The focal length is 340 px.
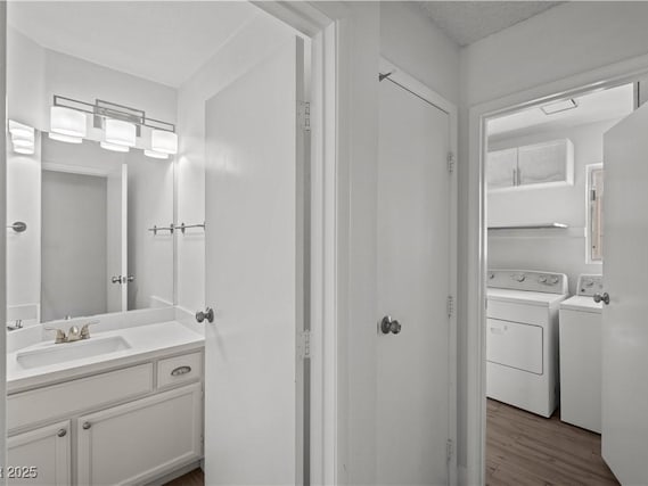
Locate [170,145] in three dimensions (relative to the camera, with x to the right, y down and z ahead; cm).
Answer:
(-103, -66, 236)

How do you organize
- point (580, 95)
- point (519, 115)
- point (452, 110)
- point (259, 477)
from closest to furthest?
1. point (259, 477)
2. point (580, 95)
3. point (452, 110)
4. point (519, 115)

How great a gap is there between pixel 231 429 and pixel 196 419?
0.69m

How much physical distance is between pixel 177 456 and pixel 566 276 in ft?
10.5

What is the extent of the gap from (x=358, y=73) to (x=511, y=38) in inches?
41.0

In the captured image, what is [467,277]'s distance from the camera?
177cm

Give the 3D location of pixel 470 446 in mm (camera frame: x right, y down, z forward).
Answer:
(761, 1053, 1746)

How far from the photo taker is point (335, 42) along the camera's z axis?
3.41 ft

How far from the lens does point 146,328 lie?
2208 millimetres

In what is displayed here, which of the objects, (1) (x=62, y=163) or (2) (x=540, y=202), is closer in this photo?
(1) (x=62, y=163)

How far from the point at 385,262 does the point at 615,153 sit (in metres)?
1.57

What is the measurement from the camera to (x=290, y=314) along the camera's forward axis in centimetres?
107

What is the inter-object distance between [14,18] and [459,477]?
10.5 ft

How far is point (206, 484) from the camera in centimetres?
155

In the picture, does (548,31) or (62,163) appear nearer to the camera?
(548,31)

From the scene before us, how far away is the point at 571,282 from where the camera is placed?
2.93 m

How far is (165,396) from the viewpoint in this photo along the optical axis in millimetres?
1827

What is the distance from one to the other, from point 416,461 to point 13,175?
7.90 feet

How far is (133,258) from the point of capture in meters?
2.28

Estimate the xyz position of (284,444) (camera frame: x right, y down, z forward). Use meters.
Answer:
(-0.13, 0.64, 1.10)

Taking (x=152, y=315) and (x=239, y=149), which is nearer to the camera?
(x=239, y=149)

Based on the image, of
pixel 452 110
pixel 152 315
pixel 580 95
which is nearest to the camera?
pixel 580 95

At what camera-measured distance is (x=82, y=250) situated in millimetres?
2085
